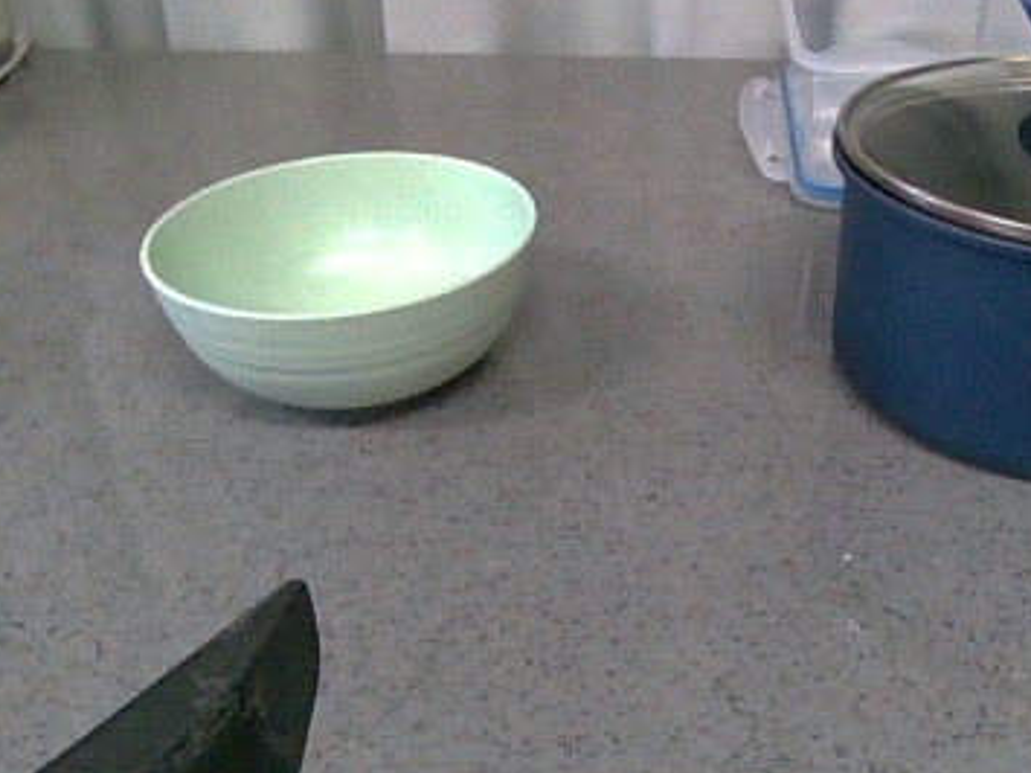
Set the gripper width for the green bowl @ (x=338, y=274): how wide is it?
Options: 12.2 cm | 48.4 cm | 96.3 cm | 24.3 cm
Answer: 12.2 cm
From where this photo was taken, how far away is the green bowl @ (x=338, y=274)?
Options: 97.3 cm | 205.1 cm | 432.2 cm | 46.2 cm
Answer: 46.2 cm
